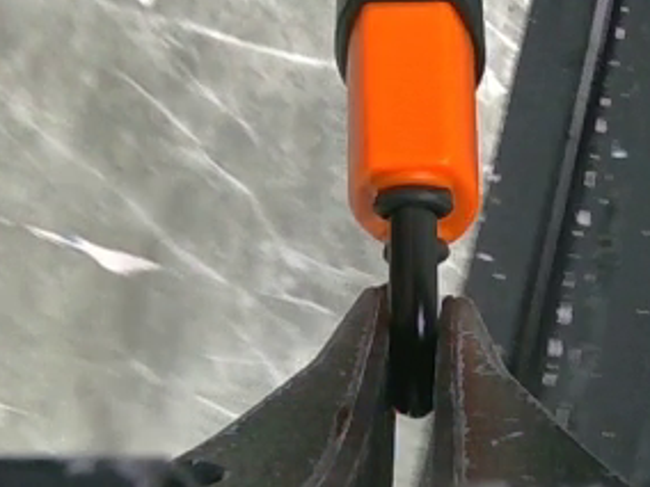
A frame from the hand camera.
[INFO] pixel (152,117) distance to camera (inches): 11.7
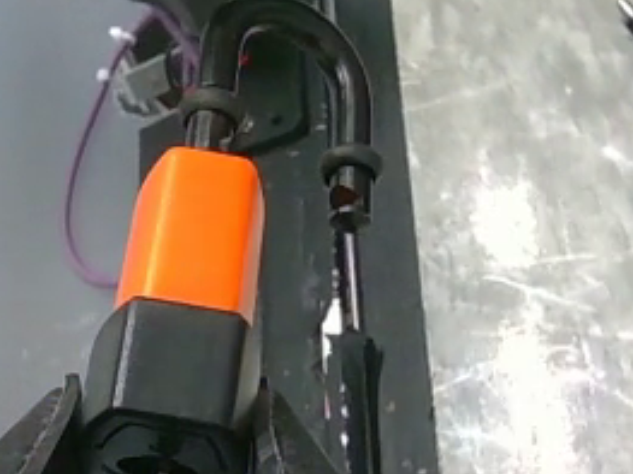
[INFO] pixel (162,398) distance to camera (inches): 4.6
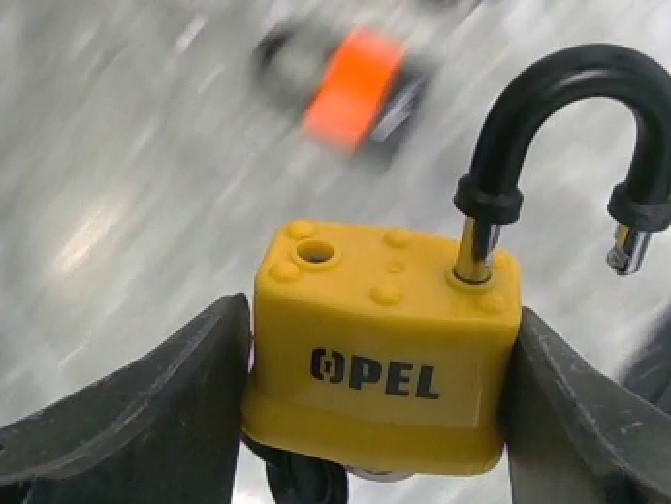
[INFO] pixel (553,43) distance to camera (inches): 13.7
